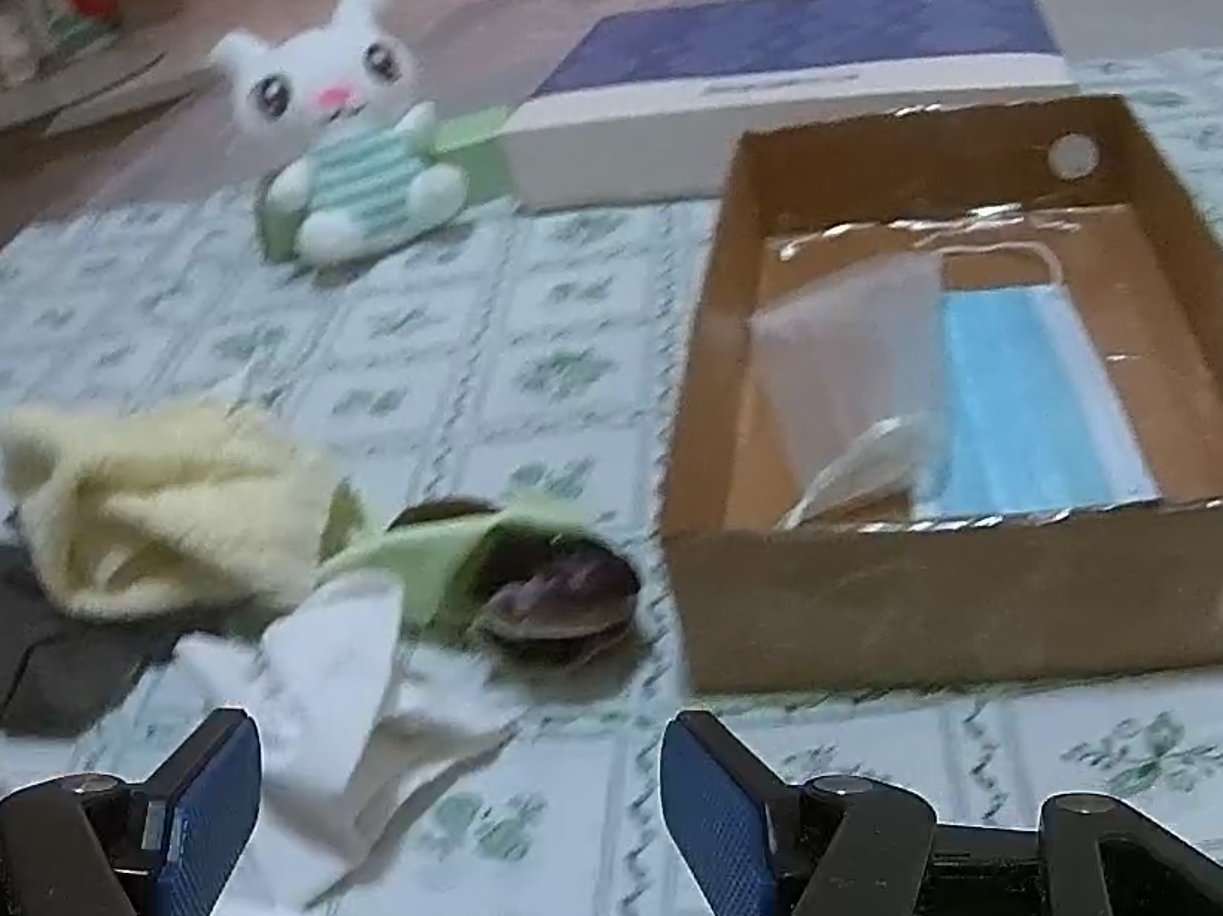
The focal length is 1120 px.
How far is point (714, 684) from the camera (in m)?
0.343
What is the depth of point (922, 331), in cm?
43.0
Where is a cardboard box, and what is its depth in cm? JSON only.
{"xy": [650, 106], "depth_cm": 65.0}
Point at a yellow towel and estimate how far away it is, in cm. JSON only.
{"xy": [169, 508], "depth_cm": 41.9}
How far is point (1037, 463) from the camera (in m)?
0.378
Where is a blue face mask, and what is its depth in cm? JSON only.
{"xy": [1039, 422], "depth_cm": 39.7}
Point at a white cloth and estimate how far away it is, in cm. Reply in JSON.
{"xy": [359, 730], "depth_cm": 31.0}
